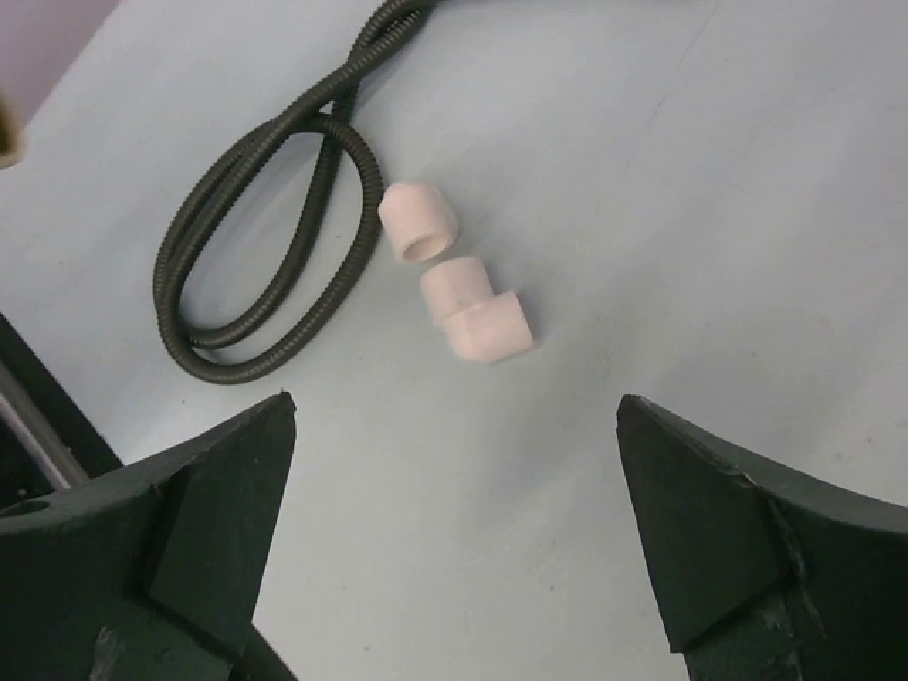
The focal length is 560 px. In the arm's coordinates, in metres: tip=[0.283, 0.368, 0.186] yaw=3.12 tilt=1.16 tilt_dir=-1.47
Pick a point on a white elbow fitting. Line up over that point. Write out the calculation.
White elbow fitting: at (487, 327)
Spot straight below the gripper: (550, 447)
Error right in the picture: about -0.025 m
Error up in the picture: about 0.061 m
Picture right, in the arm's axes = (cos(yaw), sin(yaw)) = (cos(3.12), sin(3.12)) = (-1.000, 0.022)
Picture up, in the arm's axes = (-sin(yaw), cos(yaw)) = (-0.022, -1.000)
Move = error right * picture right + error up * picture up = -0.025 * (-1.000, 0.022) + 0.061 * (-0.022, -1.000) = (0.024, -0.062) m
Goal = tip + move = (0.283, 0.368) + (0.024, -0.062) = (0.307, 0.306) m
Length of the move = sqrt(0.024^2 + (-0.062)^2) = 0.066 m
Lined up before moving (within 0.02 m)? 0.066 >= 0.02, so no
